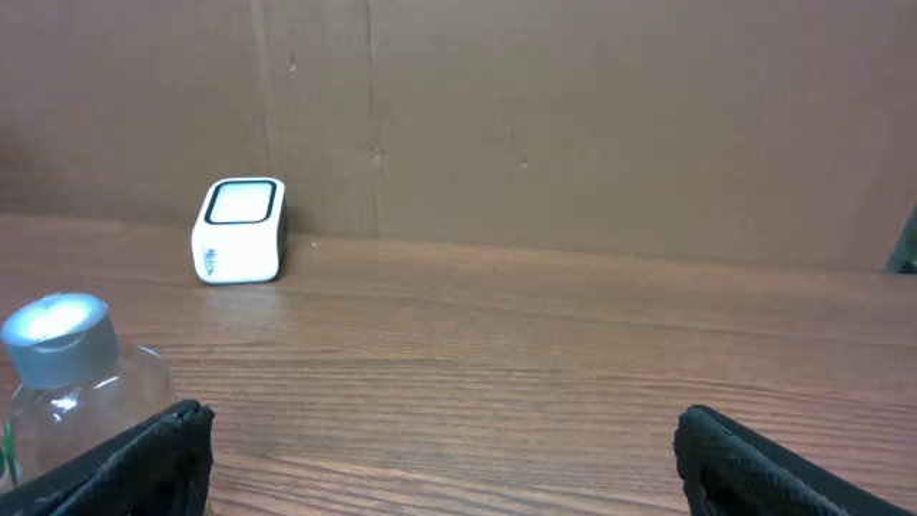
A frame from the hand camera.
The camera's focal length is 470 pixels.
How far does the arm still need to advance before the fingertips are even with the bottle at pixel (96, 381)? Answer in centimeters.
Approx. 6.9 cm.

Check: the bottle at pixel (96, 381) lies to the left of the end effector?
yes

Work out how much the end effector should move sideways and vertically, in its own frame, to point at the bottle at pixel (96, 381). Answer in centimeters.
13.9 cm to the left, 4.7 cm down.

